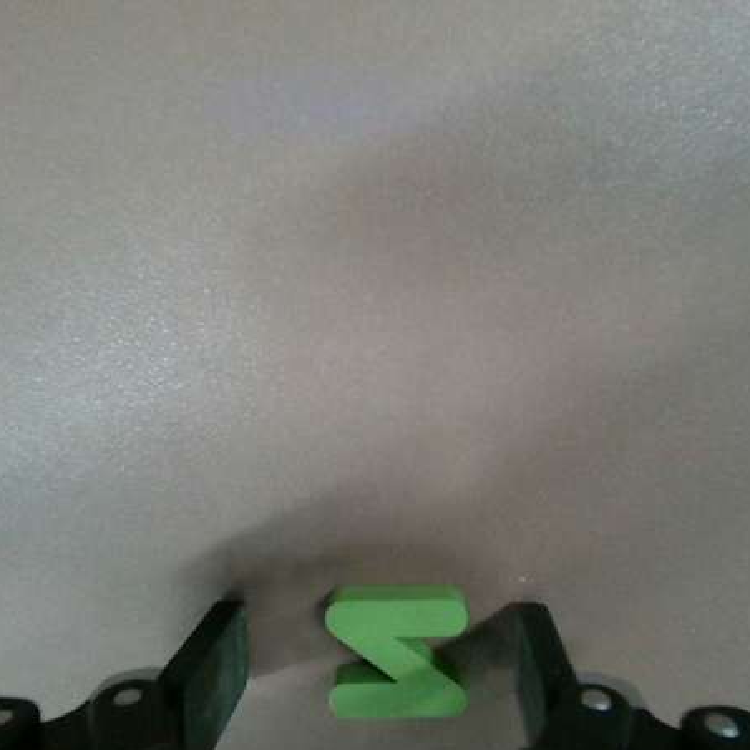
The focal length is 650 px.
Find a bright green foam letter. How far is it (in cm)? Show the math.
Position in the image: (380, 621)
Edges: (395, 588), (398, 716)
Size in pixels = √((398 - 395)² + (716 - 588)²) = 128 px
Real size ≈ 3.0 cm
Depth = focal length · real size / size in pixels = 650 · 3.0 / 128 = 15.2 cm
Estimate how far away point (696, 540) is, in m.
0.148
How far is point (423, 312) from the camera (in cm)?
13.7
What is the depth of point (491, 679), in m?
0.154
